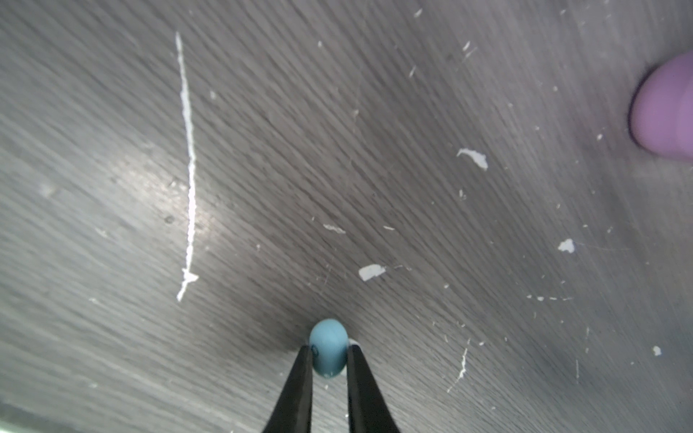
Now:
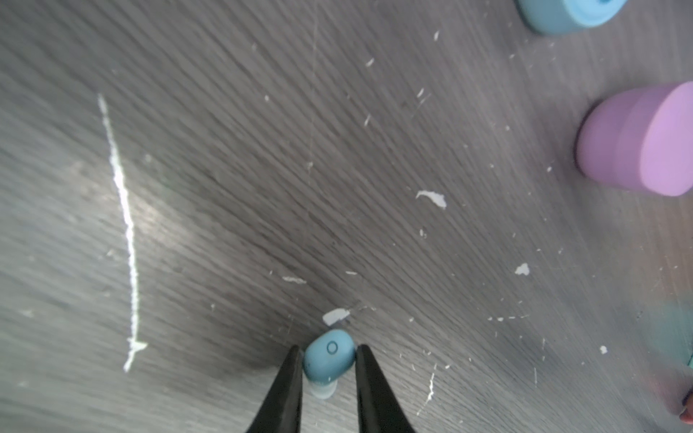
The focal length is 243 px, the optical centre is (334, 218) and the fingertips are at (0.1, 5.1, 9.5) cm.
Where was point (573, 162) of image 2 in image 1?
[627, 131]
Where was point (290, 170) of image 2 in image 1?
[337, 117]
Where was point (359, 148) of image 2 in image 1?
[403, 100]
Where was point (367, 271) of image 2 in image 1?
[405, 228]
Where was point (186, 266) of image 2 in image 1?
[238, 203]
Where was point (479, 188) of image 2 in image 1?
[523, 151]
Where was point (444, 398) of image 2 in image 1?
[477, 378]
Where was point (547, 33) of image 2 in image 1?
out of view
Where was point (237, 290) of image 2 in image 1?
[281, 233]
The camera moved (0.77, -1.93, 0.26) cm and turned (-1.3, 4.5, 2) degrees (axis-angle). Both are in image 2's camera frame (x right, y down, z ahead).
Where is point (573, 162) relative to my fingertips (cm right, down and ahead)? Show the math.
Match in image 1: (627, 131)
Lens distortion: small
Without the rotation = (627, 131) rotated by (1.3, -4.5, -2) degrees = (583, 123)
Parallax in y = 123 - 162 = -39 px
Pixels from centre = 123 - 218 = -95 px
Depth = (focal length × move down - pixels from centre × move ahead) / parallax = (243 × (-1.93) - (-95) × 0.26) / (-39) = (-468.99 - (-24.7)) / (-39) = -444.29 / (-39) = 11.4 cm
Right of the camera ≈ 11.3 cm
Down from the camera ≈ -2.5 cm
Offset = (right, down, depth) - fingertips = (11.3, -2.5, 11.4) - (0.1, 5.1, 9.5) = (11.2, -7.6, 1.9) cm
Between the fingers? no
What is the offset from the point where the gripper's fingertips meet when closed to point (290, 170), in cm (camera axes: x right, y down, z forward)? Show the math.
Match in image 1: (337, 117)
Lens distortion: small
Without the rotation = (337, 117) rotated by (1.3, -4.5, -2) degrees = (314, 110)
Parallax in y = 110 - 170 = -60 px
Pixels from centre = 110 - 218 = -108 px
Depth = (focal length × move down - pixels from centre × move ahead) / parallax = (243 × (-1.93) - (-108) × 0.26) / (-60) = (-468.99 - (-28.08)) / (-60) = -440.91 / (-60) = 7.3 cm
Right of the camera = (x - centre x) × depth / focal length = (290 - 334) × 7.3 / 243 = -1.3 cm
Down from the camera = (y - centre y) × depth / focal length = (170 - 218) × 7.3 / 243 = -1.4 cm
Offset = (right, down, depth) - fingertips = (-1.3, -1.4, 7.3) - (0.1, 5.1, 9.5) = (-1.4, -6.5, -2.2) cm
Between the fingers? no
